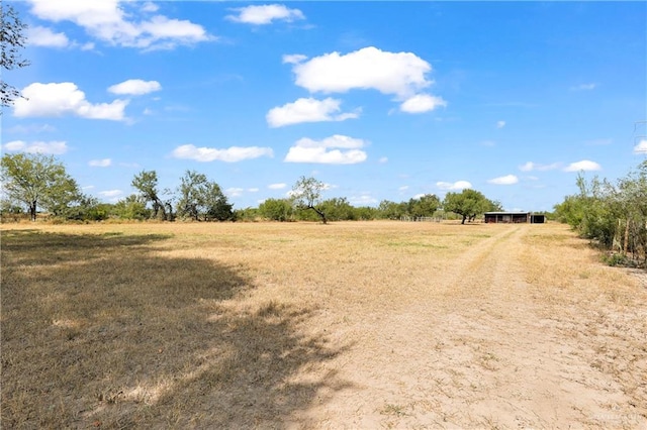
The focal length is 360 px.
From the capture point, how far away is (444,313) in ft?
28.6

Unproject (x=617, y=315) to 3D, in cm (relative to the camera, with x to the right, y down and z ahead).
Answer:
(705, 242, 863)

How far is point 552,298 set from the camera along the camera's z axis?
10.4 metres

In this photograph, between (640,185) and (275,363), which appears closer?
(275,363)

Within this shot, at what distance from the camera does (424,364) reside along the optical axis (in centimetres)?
562

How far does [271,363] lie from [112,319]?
3852 millimetres

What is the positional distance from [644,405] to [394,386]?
3057mm

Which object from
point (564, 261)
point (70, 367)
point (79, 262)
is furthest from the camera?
point (564, 261)

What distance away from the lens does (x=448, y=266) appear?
16.0 meters

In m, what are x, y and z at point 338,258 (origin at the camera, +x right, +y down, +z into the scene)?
(0.72, 2.16, 17.67)

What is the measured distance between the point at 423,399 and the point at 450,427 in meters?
0.62

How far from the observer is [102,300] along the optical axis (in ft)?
28.3

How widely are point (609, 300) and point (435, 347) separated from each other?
715 centimetres

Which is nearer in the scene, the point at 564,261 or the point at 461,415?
the point at 461,415

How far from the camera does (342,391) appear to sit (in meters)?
4.70

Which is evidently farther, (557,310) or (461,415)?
(557,310)

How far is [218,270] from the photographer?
44.1 feet

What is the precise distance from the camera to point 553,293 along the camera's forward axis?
11008mm

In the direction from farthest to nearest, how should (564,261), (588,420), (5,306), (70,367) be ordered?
1. (564,261)
2. (5,306)
3. (70,367)
4. (588,420)

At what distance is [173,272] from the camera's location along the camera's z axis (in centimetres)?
1268

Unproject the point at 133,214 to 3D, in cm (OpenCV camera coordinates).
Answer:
(-4044, -11, 7669)

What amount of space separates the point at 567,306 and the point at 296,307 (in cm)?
709

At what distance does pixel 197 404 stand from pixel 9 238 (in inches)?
1155
